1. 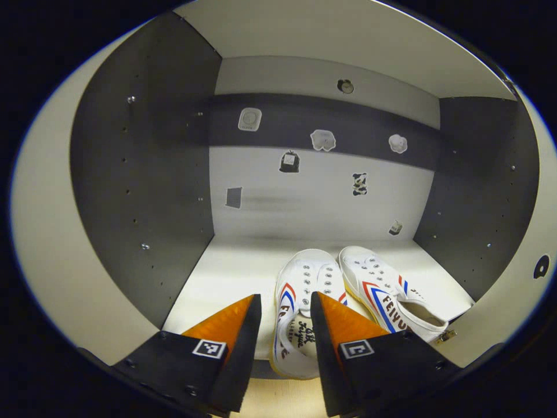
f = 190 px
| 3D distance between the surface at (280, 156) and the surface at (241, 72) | 210 millimeters |
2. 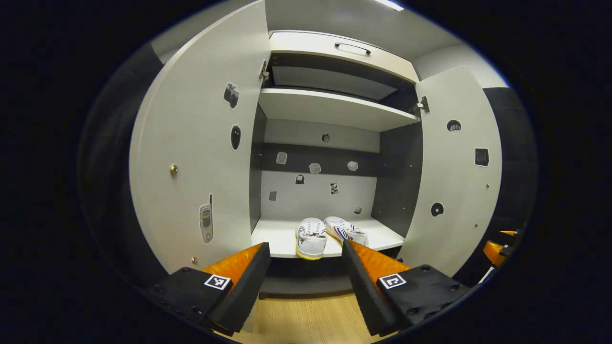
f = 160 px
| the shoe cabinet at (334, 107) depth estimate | 419 millimeters |
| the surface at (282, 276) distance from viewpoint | 422 millimeters |
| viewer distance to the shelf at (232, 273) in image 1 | 274 millimeters |
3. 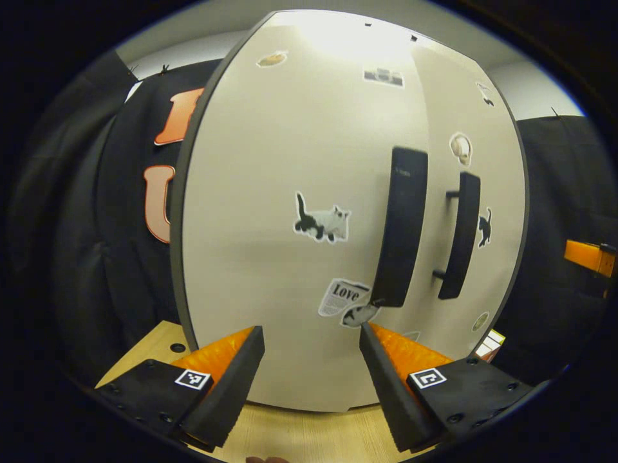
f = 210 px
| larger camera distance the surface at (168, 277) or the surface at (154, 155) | the surface at (168, 277) |
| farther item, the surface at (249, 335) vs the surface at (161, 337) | the surface at (161, 337) |
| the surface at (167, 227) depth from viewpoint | 601 millimeters |
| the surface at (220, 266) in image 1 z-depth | 289 millimeters |
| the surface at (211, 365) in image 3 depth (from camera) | 78 millimeters |
